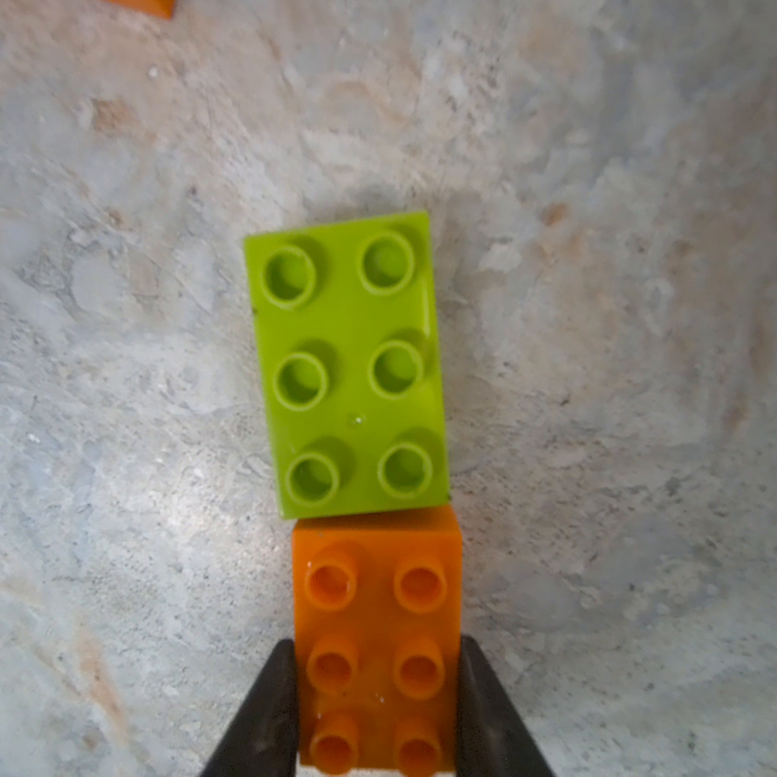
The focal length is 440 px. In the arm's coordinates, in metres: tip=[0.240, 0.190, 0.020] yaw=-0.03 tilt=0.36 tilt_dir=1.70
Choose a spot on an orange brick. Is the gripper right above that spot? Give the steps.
Orange brick: pixel (374, 602)
Going straight down, the gripper lands at: (371, 658)
Error right in the image ~ 0.001 m
Error up in the image ~ 0.018 m
Image right, in the arm's axes = (cos(yaw), sin(yaw)) = (cos(-0.03), sin(-0.03)) = (1.000, -0.030)
Image up, in the arm's axes = (-sin(yaw), cos(yaw)) = (0.030, 1.000)
Move = error right * image right + error up * image up = 0.001 * (1.000, -0.030) + 0.018 * (0.030, 1.000) = (0.002, 0.018) m
Goal = tip + move = (0.240, 0.190) + (0.002, 0.018) = (0.242, 0.208) m
Distance to move = sqrt(0.002**2 + 0.018**2) = 0.018 m
Lined up (within 0.02 m)? 0.018 < 0.02, so yes
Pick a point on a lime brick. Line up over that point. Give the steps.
Lime brick: pixel (348, 362)
Going straight down, the gripper lands at: (371, 658)
Error right in the image ~ -0.004 m
Error up in the image ~ 0.059 m
Image right, in the arm's axes = (cos(yaw), sin(yaw)) = (cos(-0.03), sin(-0.03)) = (1.000, -0.030)
Image up, in the arm's axes = (-sin(yaw), cos(yaw)) = (0.030, 1.000)
Move = error right * image right + error up * image up = -0.004 * (1.000, -0.030) + 0.059 * (0.030, 1.000) = (-0.002, 0.059) m
Goal = tip + move = (0.240, 0.190) + (-0.002, 0.059) = (0.238, 0.249) m
Distance to move = sqrt((-0.002)**2 + 0.059**2) = 0.059 m
Lined up before the move (within 0.02 m)? 0.059 >= 0.02, so no
